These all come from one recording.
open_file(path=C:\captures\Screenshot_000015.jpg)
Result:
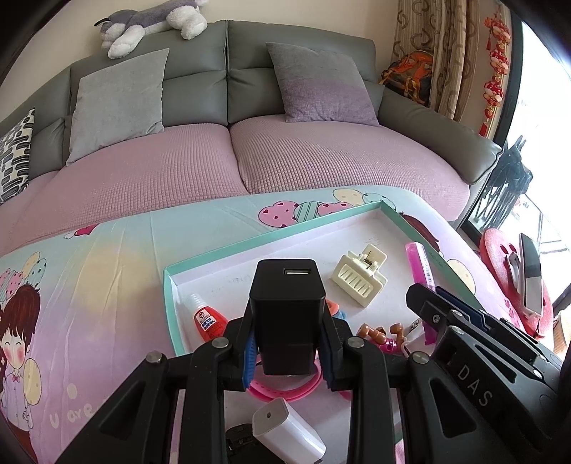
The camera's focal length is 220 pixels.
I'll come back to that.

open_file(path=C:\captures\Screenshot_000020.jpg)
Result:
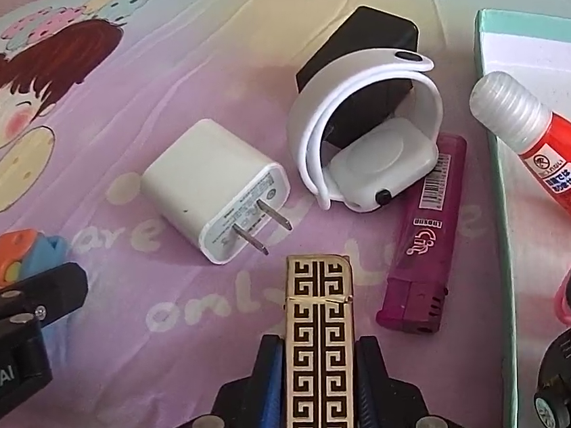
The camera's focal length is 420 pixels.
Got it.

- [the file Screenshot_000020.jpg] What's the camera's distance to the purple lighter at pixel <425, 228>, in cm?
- I'd say 13.6 cm.
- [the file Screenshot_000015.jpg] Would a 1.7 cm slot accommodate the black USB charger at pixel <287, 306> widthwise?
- no
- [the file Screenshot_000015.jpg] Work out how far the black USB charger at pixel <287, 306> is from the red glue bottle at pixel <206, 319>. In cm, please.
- approx 11.3 cm
